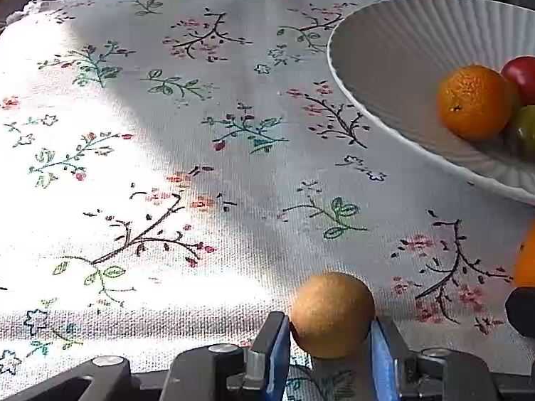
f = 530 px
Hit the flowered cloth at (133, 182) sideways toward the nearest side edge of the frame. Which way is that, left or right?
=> left
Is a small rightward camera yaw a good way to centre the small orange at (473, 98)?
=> yes
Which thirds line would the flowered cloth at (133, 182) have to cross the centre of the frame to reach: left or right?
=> right
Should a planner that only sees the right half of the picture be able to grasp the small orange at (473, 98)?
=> yes
